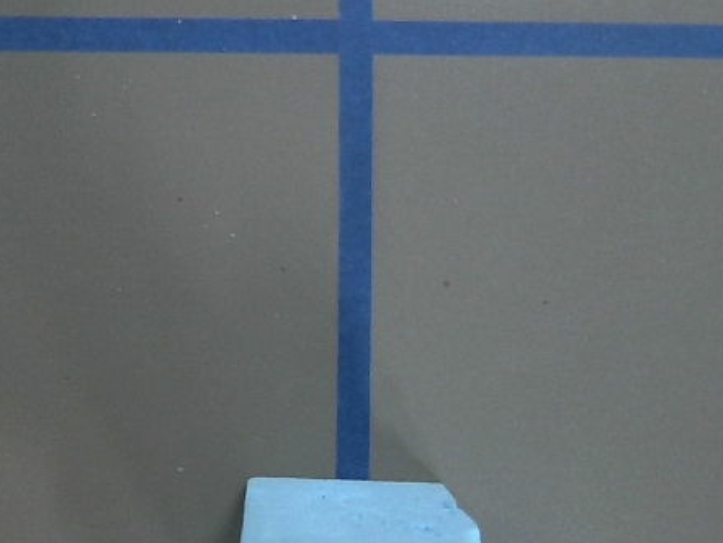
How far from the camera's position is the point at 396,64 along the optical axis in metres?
0.23

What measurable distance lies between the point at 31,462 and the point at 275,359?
7.7 cm

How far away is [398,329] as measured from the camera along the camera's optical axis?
0.23 metres

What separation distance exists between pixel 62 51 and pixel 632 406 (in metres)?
0.20

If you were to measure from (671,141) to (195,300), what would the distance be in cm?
14.8

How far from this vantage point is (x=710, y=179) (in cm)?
23.4

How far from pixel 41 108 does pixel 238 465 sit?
118 mm

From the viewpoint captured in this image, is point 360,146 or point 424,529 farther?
point 360,146

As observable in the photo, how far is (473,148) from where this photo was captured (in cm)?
22.7

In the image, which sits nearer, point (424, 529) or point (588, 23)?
point (424, 529)

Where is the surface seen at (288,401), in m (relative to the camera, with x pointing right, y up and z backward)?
(-0.021, -0.038, -0.221)

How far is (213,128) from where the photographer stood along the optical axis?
0.22 metres

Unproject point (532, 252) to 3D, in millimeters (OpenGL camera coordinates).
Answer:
(50, 5, -229)

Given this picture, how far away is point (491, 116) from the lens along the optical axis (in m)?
0.23

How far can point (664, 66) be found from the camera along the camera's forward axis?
0.23 meters

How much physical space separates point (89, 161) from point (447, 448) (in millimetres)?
135

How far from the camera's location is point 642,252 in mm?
231

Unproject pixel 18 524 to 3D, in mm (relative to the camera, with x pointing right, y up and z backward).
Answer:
(-100, -74, -214)

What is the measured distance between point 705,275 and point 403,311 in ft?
0.30

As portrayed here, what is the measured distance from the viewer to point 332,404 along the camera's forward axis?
0.730 ft
